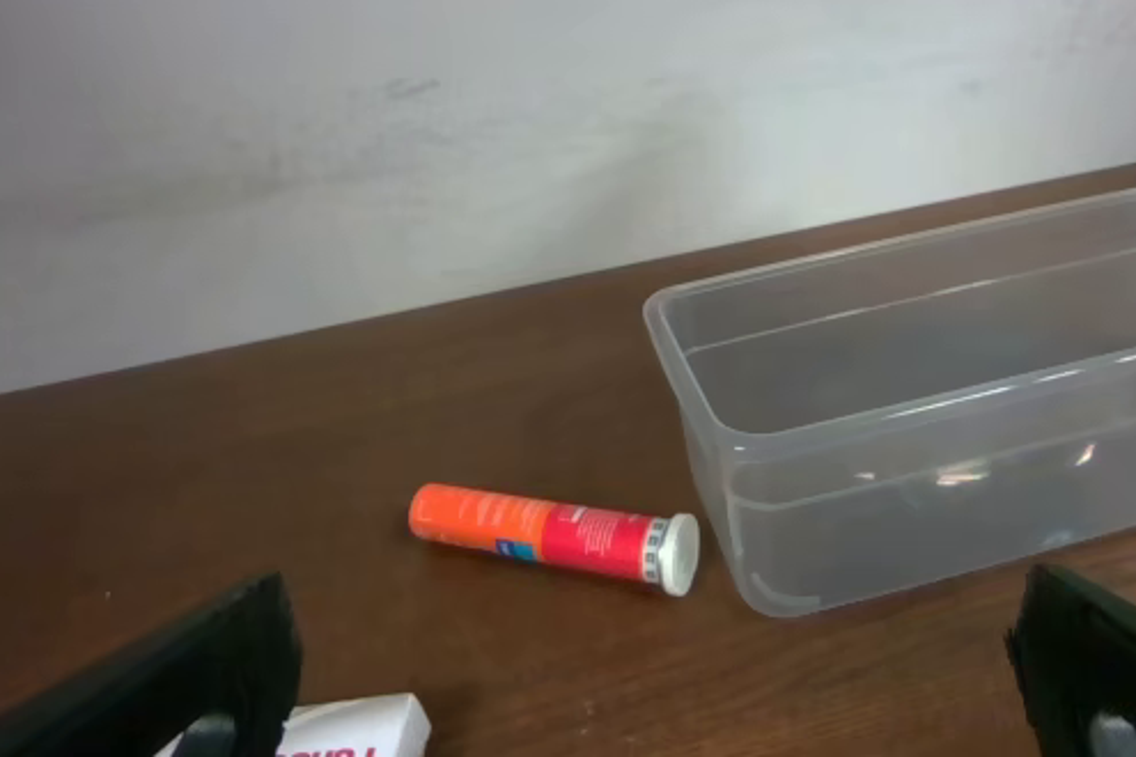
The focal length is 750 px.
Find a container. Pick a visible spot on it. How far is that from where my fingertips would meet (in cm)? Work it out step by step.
Where the fingertips would meet: pixel (655, 609), depth ≈ 9.5 cm
Container: pixel (969, 400), depth ≈ 26.4 cm
Forward = object depth − fingertip depth = 26.4 − 9.5 = 16.9 cm
Right of the fingertips ≈ 11.0 cm
Down from the fingertips ≈ -1.4 cm
Distance = √(forward² + right² + down²) = √(16.9² + 11.0² + (-1.4)²) = 20.2 cm
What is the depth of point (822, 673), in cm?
27.9
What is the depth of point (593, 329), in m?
0.553
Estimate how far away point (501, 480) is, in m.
0.408
